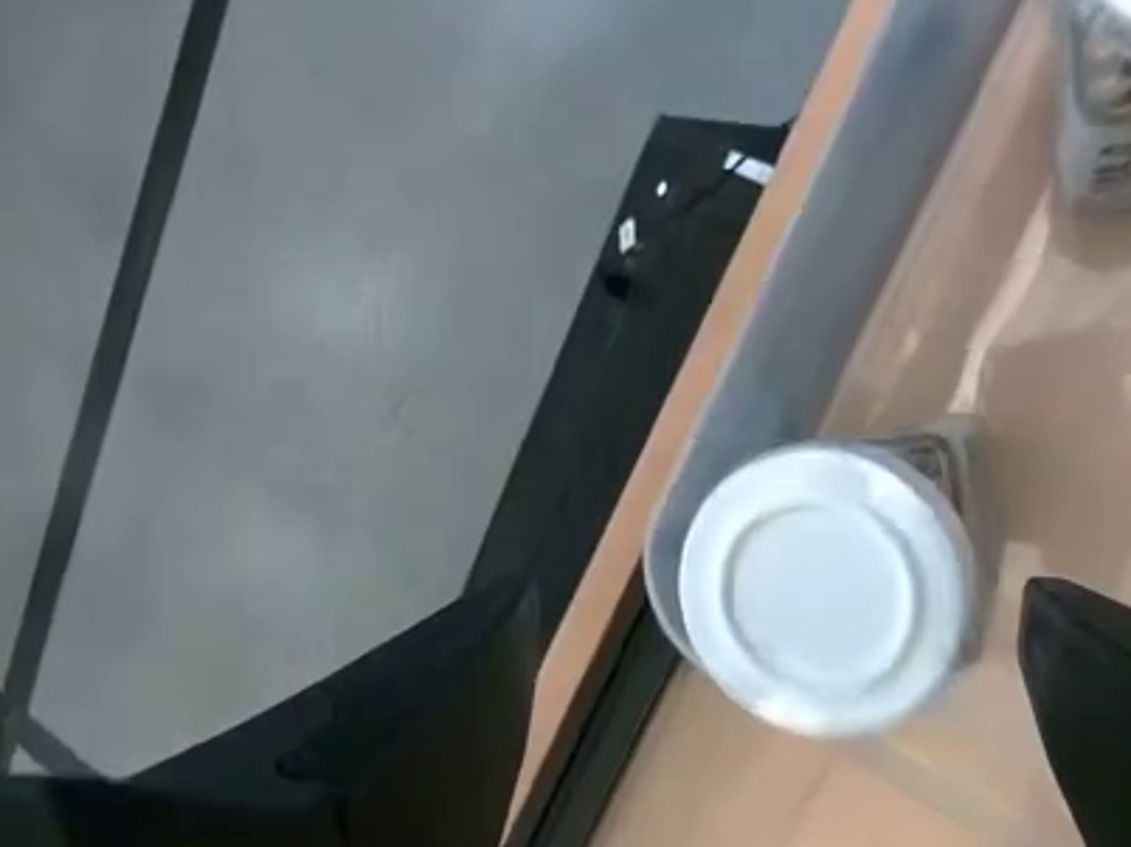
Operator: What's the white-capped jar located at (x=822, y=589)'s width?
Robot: roughly 4.6 cm
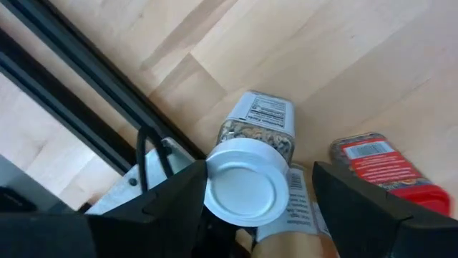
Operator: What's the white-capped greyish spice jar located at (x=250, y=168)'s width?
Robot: roughly 3.8 cm
